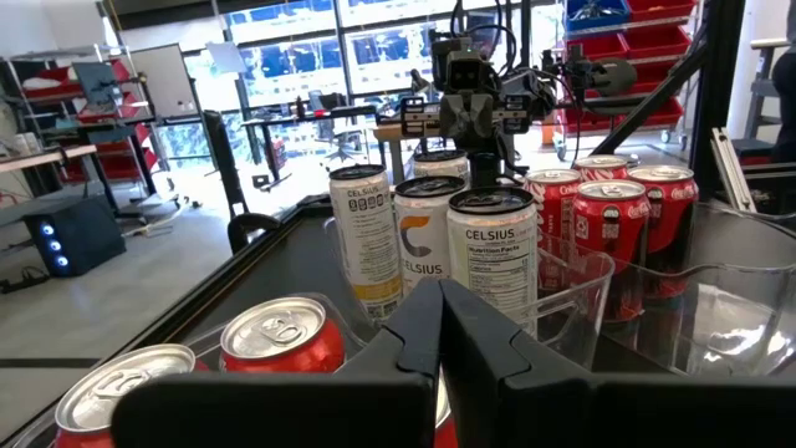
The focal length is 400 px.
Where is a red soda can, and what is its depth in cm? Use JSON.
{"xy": [87, 405], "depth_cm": 18.5}
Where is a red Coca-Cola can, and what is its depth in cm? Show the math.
Pixel: (282, 337)
Endpoints: (223, 334), (341, 334)
Size in pixels = 341 - 223 = 118 px
Actual size ≈ 6.9 cm
Distance from the camera = focal length × actual size / size in pixels = 400 × 6.9 / 118 = 23.4 cm
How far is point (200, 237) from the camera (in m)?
3.282
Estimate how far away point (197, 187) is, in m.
4.185
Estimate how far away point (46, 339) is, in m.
2.151
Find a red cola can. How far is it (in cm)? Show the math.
Pixel: (612, 204)
Endpoints: (611, 181), (611, 321)
Size in pixels = 321 - 181 = 140 px
Actual size ≈ 13.2 cm
Distance from the camera = focal length × actual size / size in pixels = 400 × 13.2 / 140 = 37.7 cm
